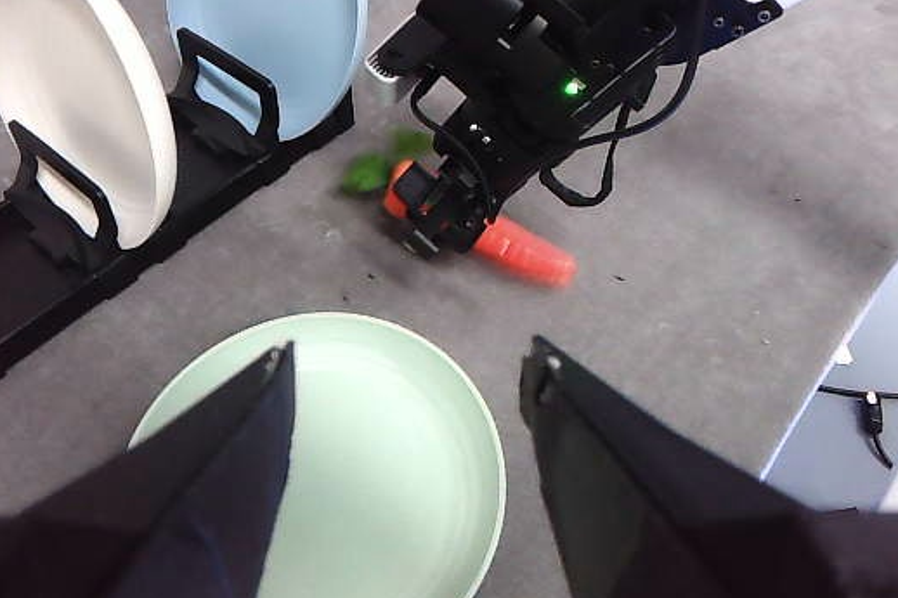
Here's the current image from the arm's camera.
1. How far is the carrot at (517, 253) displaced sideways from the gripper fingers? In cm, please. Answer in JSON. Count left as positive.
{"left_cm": -7.0}
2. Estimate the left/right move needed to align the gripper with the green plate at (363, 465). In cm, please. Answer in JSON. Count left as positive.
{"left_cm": 2.6}
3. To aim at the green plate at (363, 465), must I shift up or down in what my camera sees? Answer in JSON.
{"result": "down"}
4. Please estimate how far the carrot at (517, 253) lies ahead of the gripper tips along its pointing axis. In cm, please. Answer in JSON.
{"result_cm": 35.9}
